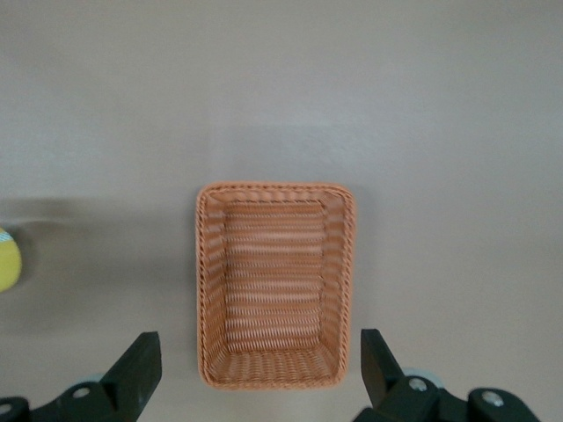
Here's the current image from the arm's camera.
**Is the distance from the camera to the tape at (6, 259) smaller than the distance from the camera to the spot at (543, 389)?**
yes

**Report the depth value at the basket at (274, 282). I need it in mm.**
roughly 595 millimeters

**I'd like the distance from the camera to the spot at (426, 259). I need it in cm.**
roughly 60.0 centimeters

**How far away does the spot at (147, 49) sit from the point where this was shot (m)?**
roughly 0.540 meters

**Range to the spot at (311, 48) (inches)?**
roughly 21.5 inches

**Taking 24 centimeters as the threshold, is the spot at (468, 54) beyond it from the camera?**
yes

